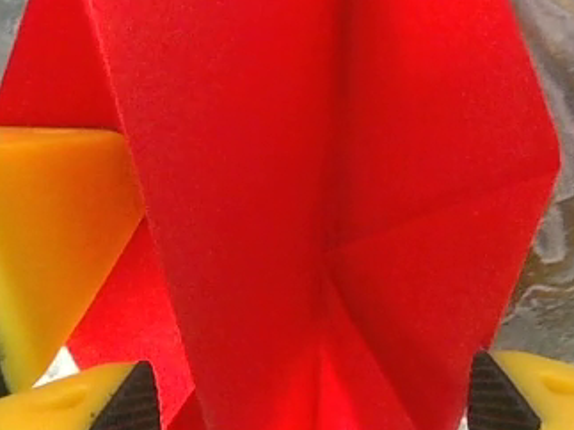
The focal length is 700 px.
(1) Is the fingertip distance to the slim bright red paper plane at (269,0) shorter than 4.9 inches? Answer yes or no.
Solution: yes
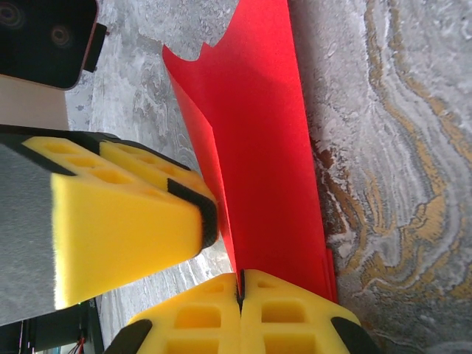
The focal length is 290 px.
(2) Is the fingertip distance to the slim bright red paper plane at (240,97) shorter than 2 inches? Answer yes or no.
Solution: no
